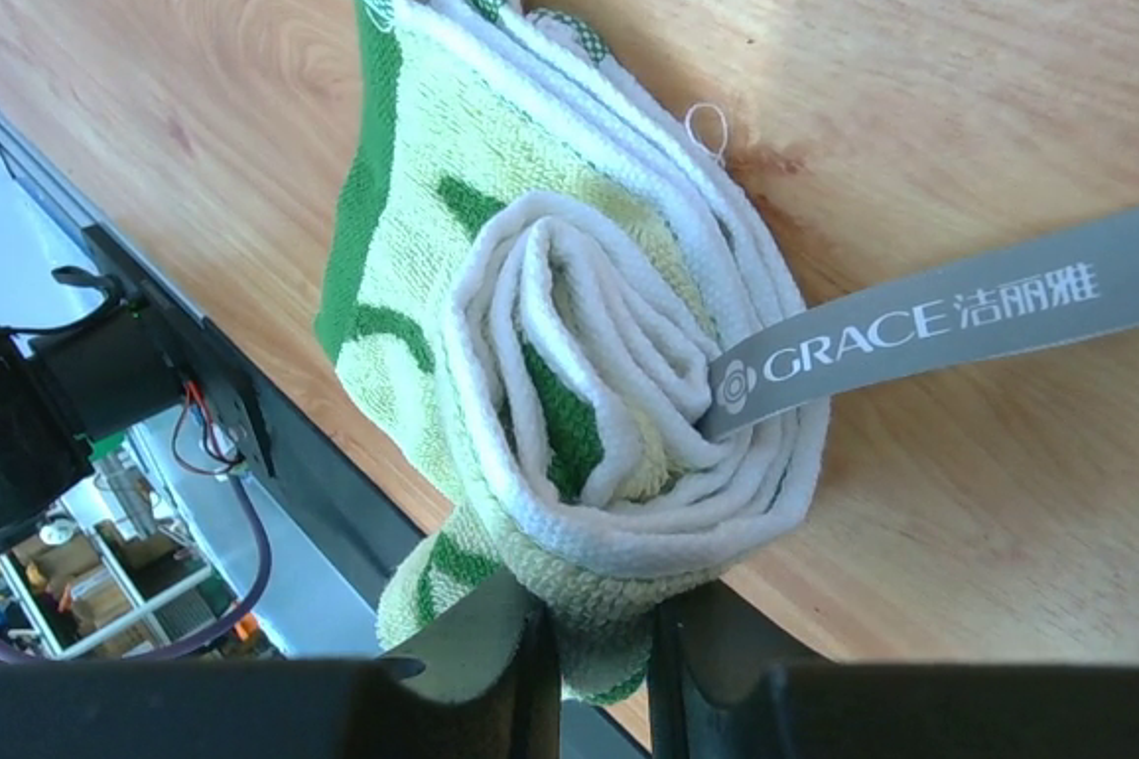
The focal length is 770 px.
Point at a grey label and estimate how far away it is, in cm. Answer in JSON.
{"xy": [1110, 275], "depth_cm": 8.2}
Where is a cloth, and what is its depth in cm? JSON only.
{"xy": [546, 257], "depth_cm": 10.8}
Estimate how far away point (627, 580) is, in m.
0.097
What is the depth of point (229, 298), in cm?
34.4
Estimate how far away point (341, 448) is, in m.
0.332
